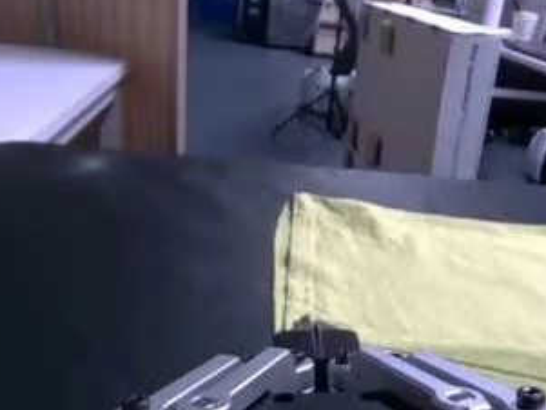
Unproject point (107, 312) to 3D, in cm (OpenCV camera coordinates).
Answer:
(-10.1, 6.6, 37.0)

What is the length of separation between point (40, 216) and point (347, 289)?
0.826 feet

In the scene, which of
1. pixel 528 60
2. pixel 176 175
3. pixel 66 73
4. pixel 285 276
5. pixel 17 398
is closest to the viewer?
pixel 17 398

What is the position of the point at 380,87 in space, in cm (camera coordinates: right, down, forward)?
(29.5, -32.2, 163.1)

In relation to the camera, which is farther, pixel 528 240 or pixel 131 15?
pixel 131 15

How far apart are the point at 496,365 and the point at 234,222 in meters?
0.24

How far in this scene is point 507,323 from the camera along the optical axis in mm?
387

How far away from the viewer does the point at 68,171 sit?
1.866 feet

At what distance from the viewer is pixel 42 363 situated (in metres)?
0.32

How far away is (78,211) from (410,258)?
0.27m

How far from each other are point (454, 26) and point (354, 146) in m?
0.65

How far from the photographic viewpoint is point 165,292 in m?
0.40

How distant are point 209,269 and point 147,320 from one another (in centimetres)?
7.2

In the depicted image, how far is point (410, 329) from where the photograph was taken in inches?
14.67

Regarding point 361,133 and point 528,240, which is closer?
point 528,240

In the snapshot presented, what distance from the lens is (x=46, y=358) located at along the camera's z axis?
327 millimetres

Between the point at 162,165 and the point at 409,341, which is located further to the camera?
the point at 162,165

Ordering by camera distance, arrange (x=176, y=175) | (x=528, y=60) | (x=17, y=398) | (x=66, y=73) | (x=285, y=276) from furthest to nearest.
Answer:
(x=528, y=60)
(x=66, y=73)
(x=176, y=175)
(x=285, y=276)
(x=17, y=398)

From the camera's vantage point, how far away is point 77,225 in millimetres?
470

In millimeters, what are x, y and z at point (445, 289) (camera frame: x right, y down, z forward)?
(122, 60, 419)

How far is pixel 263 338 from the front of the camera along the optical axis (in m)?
0.36

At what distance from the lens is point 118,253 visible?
0.44 m

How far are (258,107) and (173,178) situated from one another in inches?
133.10
